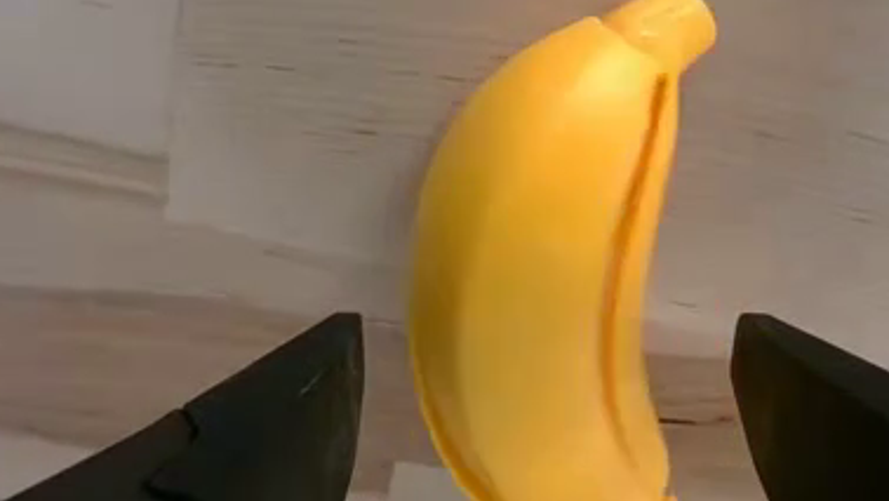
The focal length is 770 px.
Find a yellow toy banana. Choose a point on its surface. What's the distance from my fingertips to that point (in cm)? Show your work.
Where the fingertips would meet: pixel (564, 354), depth ≈ 11.0 cm
Yellow toy banana: pixel (544, 186), depth ≈ 9.6 cm
Forward = object depth − fingertip depth = 9.6 − 11.0 = -1.4 cm
Right of the fingertips ≈ -0.4 cm
Down from the fingertips ≈ -2.3 cm
Straight-line distance = √(forward² + right² + down²) = √((-1.4)² + (-0.4)² + (-2.3)²) = 2.7 cm
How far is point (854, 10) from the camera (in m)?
0.11
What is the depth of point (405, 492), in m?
0.16
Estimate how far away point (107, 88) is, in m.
0.12
